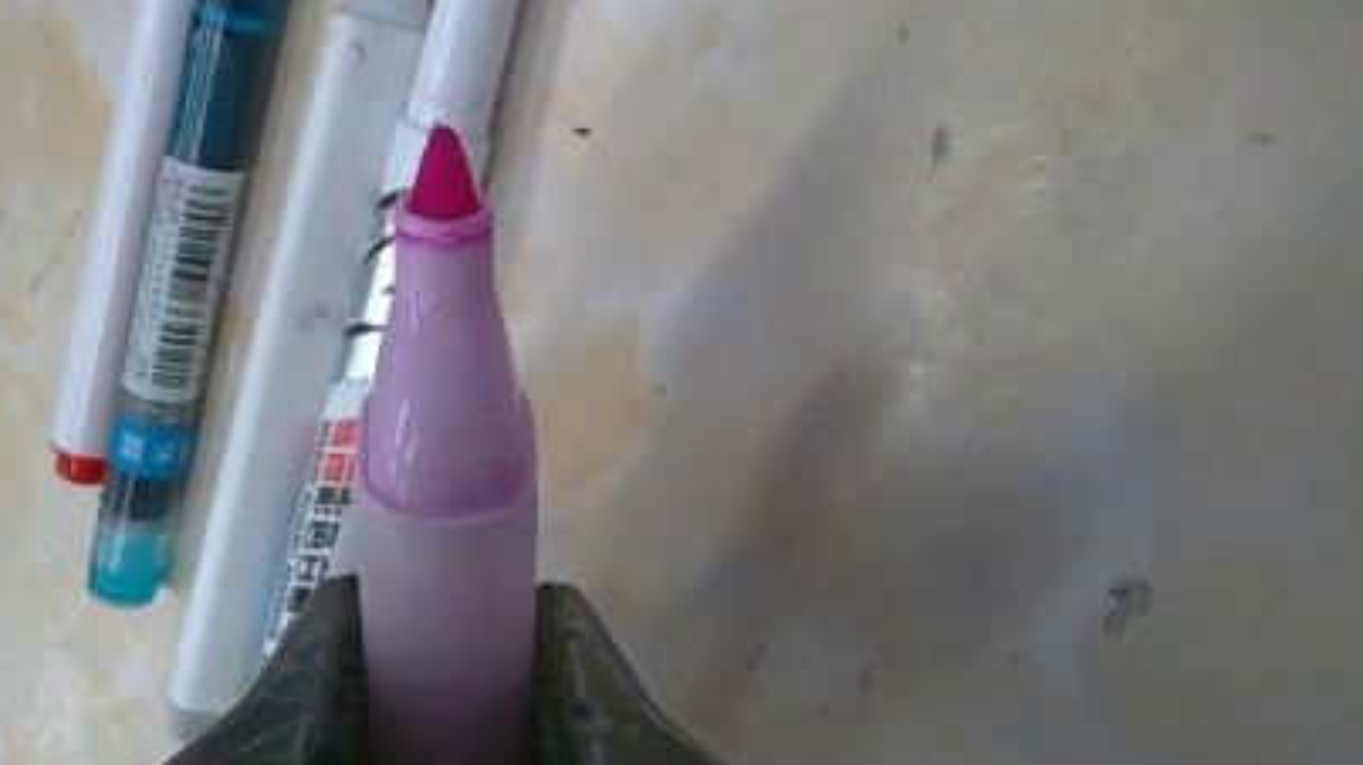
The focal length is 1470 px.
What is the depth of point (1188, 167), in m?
0.122
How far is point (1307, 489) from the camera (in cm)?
12.1
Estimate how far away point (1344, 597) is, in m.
0.120
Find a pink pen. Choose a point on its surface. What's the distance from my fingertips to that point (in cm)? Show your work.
Where the fingertips would meet: at (465, 612), depth ≈ 14.9 cm
Pink pen: at (437, 516), depth ≈ 10.8 cm
Forward = object depth - fingertip depth = 10.8 - 14.9 = -4.1 cm
Right of the fingertips ≈ -0.1 cm
Down from the fingertips ≈ -1.3 cm
Straight-line distance = √(forward² + right² + down²) = √((-4.1)² + (-0.1)² + (-1.3)²) = 4.3 cm
